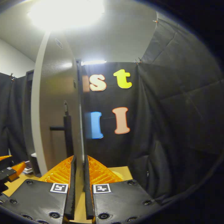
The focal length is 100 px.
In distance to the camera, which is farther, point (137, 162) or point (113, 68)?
point (113, 68)

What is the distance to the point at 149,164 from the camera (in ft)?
2.932

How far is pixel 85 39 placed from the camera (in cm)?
106.3

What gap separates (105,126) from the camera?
3.233 ft

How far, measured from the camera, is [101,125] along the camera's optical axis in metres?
0.978

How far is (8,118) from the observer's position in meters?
0.682

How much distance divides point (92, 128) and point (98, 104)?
29.0cm

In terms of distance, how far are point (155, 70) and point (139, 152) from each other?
0.933 m

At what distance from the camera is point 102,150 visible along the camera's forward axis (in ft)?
3.100

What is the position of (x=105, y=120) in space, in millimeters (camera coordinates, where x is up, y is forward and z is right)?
(-97, 997, -59)

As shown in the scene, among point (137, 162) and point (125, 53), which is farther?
point (125, 53)

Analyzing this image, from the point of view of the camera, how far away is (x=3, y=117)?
0.644 metres

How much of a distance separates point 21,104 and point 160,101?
4.690 ft

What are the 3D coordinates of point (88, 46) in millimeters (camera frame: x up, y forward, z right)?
(1120, 1163, -252)

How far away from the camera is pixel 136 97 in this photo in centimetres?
111.9

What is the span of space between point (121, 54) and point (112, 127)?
3.826 feet
